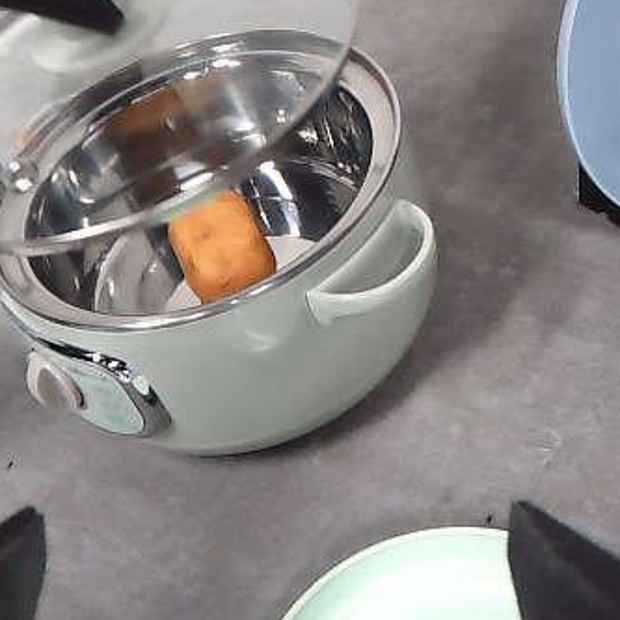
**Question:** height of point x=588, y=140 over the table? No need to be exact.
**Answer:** Approximately 9 cm

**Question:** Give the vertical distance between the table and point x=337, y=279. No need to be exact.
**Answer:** Approximately 12 cm

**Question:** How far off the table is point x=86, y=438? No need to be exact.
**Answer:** Approximately 0 cm

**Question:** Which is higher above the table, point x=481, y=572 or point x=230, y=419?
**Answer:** Point x=230, y=419

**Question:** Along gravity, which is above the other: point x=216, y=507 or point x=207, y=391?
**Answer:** Point x=207, y=391

